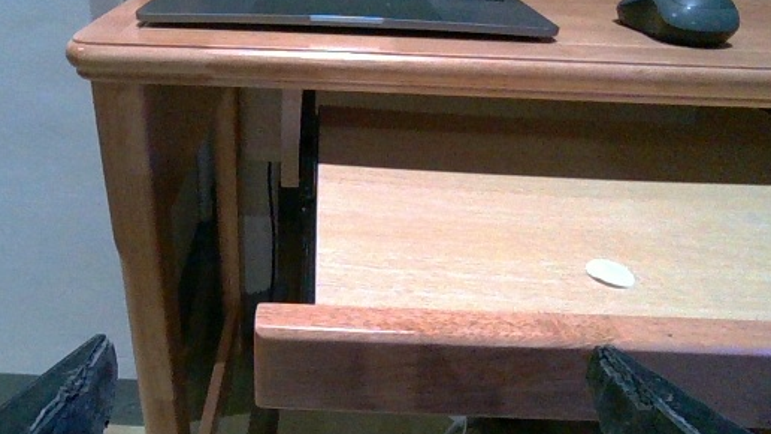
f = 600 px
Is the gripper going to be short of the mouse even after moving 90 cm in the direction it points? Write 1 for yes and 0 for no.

0

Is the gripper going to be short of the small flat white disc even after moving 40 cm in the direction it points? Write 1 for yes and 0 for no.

0

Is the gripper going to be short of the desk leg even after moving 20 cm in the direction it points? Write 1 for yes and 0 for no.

1

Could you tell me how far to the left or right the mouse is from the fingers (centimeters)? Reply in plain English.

I'd say 25.4 cm to the right.

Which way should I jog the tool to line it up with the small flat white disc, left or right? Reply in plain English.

Should be right.

